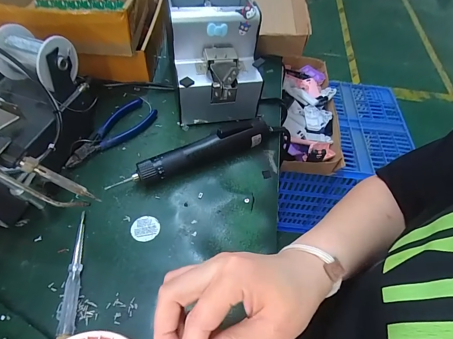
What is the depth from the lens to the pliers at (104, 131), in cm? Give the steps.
Opposite edges: (64, 166), (157, 110)
Actual size across the line of sight: about 16.2 cm
Size in the image = sqrt((157 - 64)^2 + (166 - 110)^2) = 109 px
Focal length: about 280 px
Distance = focal length * actual size / size in the image = 280 * 16.2 / 109 = 41.6 cm
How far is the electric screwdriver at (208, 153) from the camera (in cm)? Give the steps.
Opposite edges: (104, 189), (289, 141)
Actual size across the line of sight: about 27.2 cm
Size in the image = sqrt((289 - 104)^2 + (189 - 141)^2) = 191 px
Distance = focal length * actual size / size in the image = 280 * 27.2 / 191 = 39.9 cm
